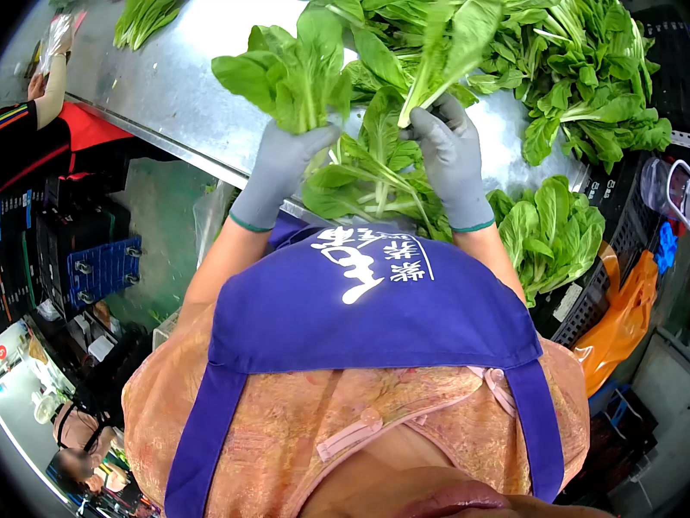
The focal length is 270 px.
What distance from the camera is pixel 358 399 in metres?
0.144

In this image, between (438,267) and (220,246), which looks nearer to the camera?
(438,267)

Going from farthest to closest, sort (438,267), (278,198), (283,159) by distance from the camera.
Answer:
(278,198) > (283,159) > (438,267)

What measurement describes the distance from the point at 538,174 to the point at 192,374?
2.013 ft

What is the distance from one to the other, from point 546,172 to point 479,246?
31.6 cm

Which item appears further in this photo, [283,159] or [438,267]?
[283,159]

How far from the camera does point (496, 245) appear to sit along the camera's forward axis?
0.293 metres

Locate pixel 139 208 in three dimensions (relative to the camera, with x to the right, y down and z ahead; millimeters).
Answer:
(-1375, -331, 1361)

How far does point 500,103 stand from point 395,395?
0.519 metres

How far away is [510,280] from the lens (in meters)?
0.307

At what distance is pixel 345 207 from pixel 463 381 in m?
0.349

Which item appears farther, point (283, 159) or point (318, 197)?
point (318, 197)

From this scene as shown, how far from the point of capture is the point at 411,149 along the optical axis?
0.400 meters

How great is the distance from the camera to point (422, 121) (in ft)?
0.775

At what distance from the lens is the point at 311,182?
1.424 ft

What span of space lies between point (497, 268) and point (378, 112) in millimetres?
295

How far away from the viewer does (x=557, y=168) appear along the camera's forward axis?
402 millimetres

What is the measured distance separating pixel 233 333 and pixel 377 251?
14.8cm

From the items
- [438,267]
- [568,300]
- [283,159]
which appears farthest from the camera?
[568,300]

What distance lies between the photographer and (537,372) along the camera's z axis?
0.142 metres

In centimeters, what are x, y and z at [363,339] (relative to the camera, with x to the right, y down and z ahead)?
(1.2, 5.2, 16.8)

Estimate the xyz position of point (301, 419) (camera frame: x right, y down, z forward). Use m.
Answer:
(-0.027, 0.096, 0.137)

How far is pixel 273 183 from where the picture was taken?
275 millimetres
